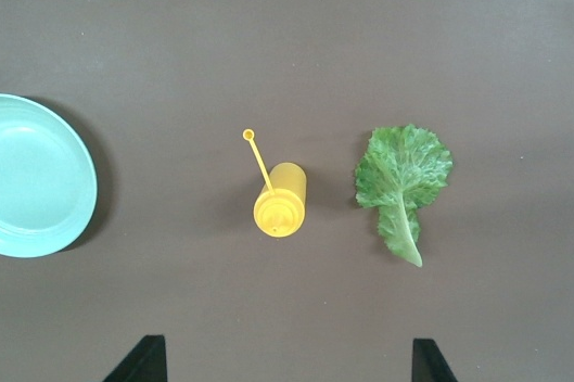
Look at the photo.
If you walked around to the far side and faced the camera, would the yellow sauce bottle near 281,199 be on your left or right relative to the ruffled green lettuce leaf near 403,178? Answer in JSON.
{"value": "right"}

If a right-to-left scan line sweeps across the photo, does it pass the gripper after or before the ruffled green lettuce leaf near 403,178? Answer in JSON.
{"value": "after"}

